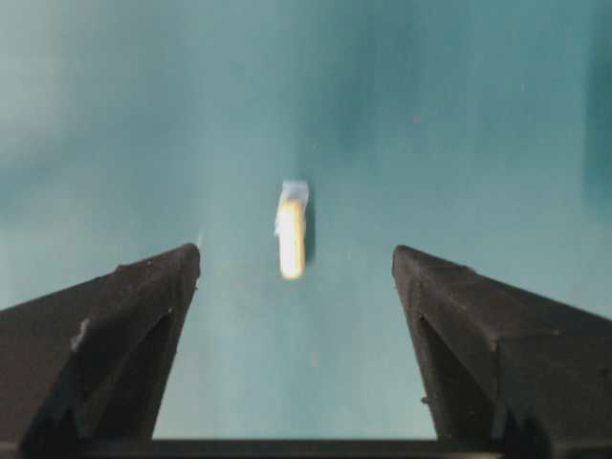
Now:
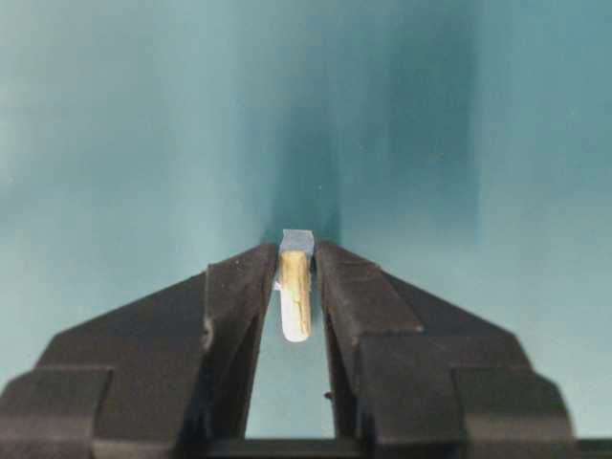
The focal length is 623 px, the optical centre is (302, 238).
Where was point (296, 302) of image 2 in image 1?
[293, 243]
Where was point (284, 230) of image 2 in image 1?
[284, 183]
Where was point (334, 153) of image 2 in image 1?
[325, 120]
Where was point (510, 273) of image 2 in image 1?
[470, 221]
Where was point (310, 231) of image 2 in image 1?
[307, 183]
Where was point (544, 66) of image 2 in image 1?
[496, 49]
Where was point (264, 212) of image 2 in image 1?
[267, 168]
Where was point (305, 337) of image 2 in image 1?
[300, 271]
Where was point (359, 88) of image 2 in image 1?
[345, 66]
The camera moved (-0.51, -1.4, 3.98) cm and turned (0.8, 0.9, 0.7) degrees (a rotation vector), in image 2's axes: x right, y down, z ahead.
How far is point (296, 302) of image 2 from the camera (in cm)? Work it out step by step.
In image 1: (293, 243)
Lens distortion: small
With the camera's turn undone = (293, 243) rotated by (-0.8, -0.9, -0.7) degrees = (283, 252)
Disparity in y = 252 - 302 = -50 px
Pixels from centre = 252 - 238 = 14 px
Depth = (focal length * move down - pixels from centre * move ahead) / disparity = (623 * (-1.4) - 14 * 3.98) / (-50) = (-872.2 - 55.72) / (-50) = -927.92 / (-50) = 18.6 cm
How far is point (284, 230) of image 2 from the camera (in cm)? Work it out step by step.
In image 1: (284, 183)
Lens distortion: small
With the camera's turn undone = (284, 183) rotated by (-0.8, -0.9, -0.7) degrees = (274, 192)
Disparity in y = 192 - 230 = -38 px
Pixels from centre = 192 - 238 = -46 px
Depth = (focal length * move down - pixels from centre * move ahead) / disparity = (623 * (-1.4) - (-46) * 3.98) / (-38) = (-872.2 - (-183.08)) / (-38) = -689.12 / (-38) = 18.1 cm
